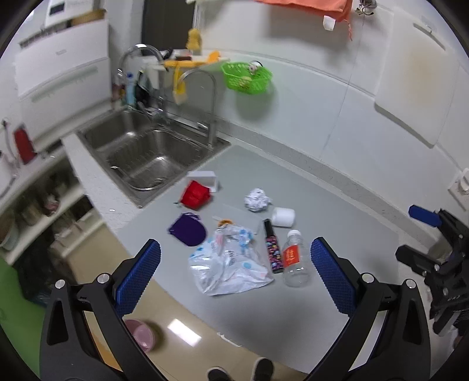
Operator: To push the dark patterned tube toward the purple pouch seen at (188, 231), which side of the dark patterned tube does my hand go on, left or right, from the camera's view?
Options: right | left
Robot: right
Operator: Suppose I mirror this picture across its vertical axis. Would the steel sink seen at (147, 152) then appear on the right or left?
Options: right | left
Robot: right
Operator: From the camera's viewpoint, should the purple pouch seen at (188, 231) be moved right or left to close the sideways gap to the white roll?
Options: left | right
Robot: right
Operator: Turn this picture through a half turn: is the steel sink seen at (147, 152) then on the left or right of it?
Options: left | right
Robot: right
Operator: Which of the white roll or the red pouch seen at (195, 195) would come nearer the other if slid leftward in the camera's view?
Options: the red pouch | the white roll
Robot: the white roll
